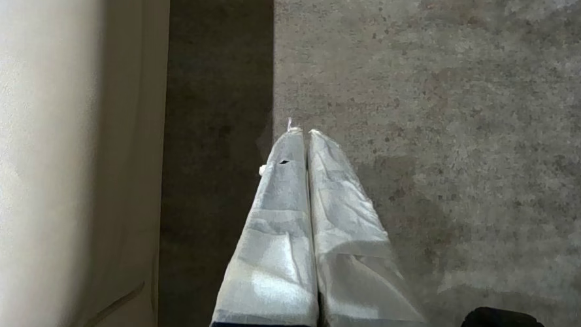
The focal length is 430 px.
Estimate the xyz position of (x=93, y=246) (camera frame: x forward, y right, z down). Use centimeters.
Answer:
(20.2, -9.7, 4.1)

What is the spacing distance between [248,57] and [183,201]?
0.233m

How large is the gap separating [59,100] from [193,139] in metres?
0.425

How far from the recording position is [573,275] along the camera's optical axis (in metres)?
0.648

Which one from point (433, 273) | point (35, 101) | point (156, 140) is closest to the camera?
point (35, 101)

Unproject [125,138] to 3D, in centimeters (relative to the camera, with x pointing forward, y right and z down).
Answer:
(23.5, -9.4, -1.4)

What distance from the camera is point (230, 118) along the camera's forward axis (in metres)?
0.622

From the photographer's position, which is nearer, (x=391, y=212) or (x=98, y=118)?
(x=98, y=118)

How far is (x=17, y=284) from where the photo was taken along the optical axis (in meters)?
0.177

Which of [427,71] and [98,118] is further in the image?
[427,71]

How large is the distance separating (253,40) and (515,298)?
0.543 metres

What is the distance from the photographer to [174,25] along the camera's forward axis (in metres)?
0.629

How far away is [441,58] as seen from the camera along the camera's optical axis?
2.179 feet

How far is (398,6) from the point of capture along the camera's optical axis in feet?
2.188

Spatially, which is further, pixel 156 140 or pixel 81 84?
pixel 156 140

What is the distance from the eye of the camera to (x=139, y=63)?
25.7 centimetres

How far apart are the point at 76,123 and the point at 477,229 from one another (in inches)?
23.47

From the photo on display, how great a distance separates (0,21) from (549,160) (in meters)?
0.711

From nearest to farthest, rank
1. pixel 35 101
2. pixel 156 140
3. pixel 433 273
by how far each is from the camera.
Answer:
pixel 35 101
pixel 156 140
pixel 433 273

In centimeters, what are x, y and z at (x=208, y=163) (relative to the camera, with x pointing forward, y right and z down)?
(61.1, -12.0, 0.1)

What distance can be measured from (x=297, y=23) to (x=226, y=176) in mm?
257

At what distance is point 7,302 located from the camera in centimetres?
17.5

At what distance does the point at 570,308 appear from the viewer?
0.642m
